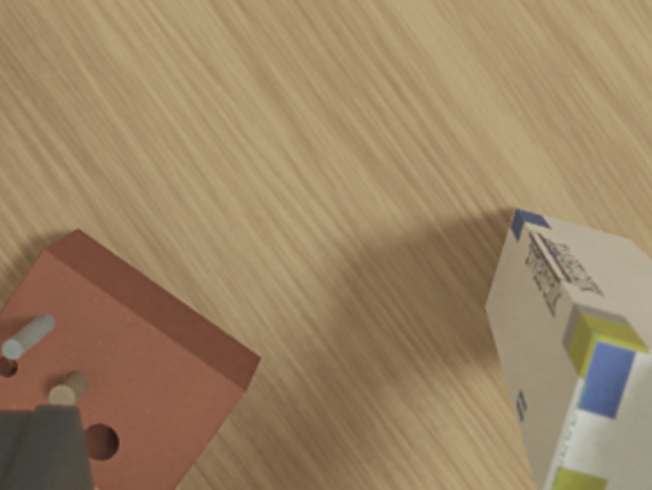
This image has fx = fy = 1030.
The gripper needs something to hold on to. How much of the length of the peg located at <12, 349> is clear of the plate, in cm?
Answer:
2.3
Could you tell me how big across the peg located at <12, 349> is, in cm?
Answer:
0.5
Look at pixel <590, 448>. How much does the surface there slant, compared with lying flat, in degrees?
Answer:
0
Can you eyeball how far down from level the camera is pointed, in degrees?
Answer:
77
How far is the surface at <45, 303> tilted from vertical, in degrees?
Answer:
89
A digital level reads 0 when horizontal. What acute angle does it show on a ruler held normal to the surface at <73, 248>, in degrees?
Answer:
0
